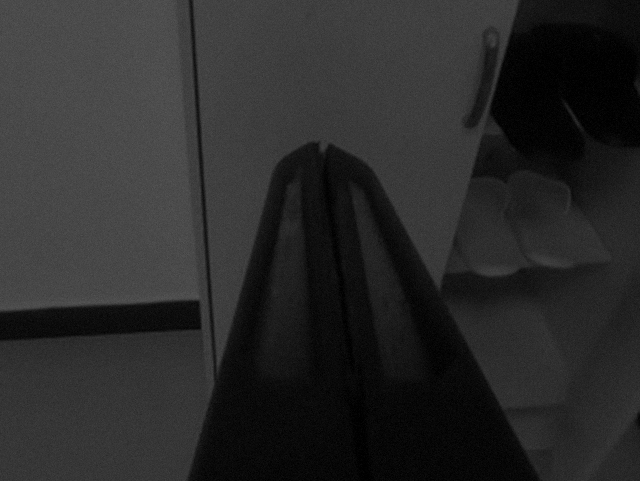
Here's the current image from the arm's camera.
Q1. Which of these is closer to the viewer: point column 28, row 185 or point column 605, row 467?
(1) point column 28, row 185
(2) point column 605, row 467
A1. 1

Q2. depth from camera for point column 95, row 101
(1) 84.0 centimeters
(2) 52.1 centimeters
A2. 1

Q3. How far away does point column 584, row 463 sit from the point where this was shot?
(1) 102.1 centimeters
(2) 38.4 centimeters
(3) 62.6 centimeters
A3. 1

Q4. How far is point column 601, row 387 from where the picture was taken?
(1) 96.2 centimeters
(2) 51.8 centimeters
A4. 1

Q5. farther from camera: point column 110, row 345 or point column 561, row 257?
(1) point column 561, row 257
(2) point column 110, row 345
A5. 2

